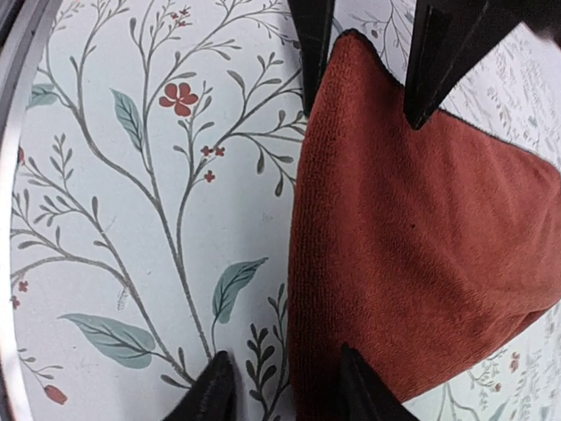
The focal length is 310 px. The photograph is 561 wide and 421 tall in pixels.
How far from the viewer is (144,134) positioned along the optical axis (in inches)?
4.11

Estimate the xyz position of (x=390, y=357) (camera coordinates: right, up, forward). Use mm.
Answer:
(46, -61, 111)

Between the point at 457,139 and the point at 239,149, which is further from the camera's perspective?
the point at 457,139

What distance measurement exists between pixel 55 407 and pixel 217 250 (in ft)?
0.277

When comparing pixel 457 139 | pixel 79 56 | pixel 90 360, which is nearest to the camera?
pixel 90 360

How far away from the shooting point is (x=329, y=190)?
0.348 ft

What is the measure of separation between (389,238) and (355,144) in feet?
0.137

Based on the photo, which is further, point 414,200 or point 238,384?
point 414,200

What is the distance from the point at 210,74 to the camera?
0.396ft

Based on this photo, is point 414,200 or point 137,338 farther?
point 414,200

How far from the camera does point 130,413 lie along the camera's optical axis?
0.079 metres

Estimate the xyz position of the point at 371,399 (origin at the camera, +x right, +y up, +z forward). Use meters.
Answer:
(0.022, -0.046, 0.061)

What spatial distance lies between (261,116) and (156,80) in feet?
0.155

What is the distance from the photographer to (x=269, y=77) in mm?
132

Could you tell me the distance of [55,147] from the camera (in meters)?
0.090

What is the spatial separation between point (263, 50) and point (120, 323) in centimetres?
13.3

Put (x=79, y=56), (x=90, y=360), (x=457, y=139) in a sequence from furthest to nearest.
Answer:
(x=457, y=139)
(x=79, y=56)
(x=90, y=360)

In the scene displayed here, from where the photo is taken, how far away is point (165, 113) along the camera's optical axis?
0.359 feet

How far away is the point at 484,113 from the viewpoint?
211 millimetres

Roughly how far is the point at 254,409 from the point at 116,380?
50mm

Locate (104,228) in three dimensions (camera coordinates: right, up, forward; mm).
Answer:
(-60, -6, 92)

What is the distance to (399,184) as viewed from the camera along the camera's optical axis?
13.0 cm

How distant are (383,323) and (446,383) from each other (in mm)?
71
